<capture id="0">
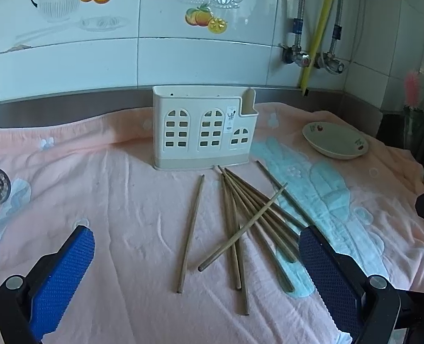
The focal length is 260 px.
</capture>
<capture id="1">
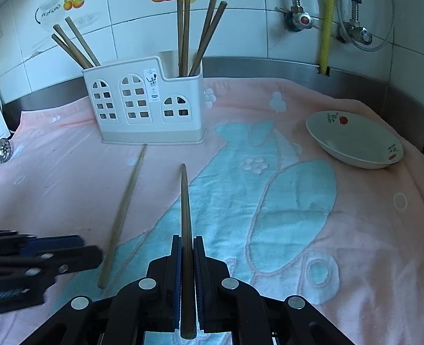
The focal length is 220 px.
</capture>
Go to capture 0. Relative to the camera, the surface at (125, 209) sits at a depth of 36.5 centimeters.
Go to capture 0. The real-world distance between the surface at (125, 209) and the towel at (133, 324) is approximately 18.3 centimeters.
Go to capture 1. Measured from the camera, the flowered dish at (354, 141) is 32.3 centimeters away.
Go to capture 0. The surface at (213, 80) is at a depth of 57.5 centimeters.
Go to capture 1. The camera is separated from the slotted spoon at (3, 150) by 34.0 centimeters.
